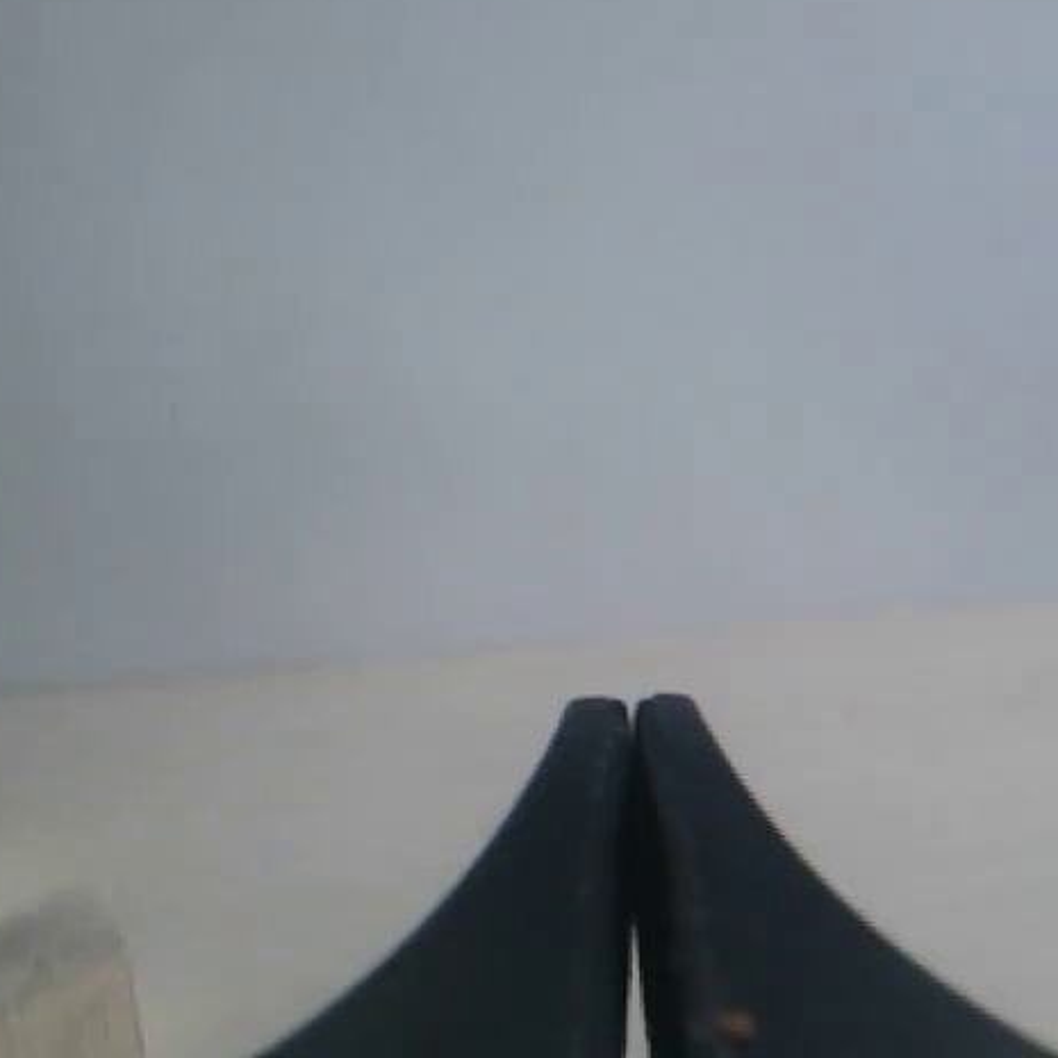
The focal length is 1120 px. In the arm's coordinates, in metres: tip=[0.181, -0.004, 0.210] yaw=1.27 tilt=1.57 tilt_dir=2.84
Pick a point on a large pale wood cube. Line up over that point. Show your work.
Large pale wood cube: at (42, 979)
Going straight down, the gripper lands: below the image
Gap right in the image ≈ -0.203 m
Gap up in the image ≈ 0.202 m
Image right, in the arm's axes = (cos(yaw), sin(yaw)) = (cos(1.27), sin(1.27)) = (0.296, 0.955)
Image up, in the arm's axes = (-sin(yaw), cos(yaw)) = (-0.955, 0.296)
Move = gap right · image right + gap up · image up = -0.203 · (0.296, 0.955) + 0.202 · (-0.955, 0.296) = (-0.253, -0.134) m
Target = tip + move = (0.181, -0.004) + (-0.253, -0.134) = (-0.072, -0.138) m
Distance to move = √((-0.253)² + (-0.134)²) = 0.286 m
Lined up before the move (within 0.02 m)? 0.286 ≥ 0.02, so no
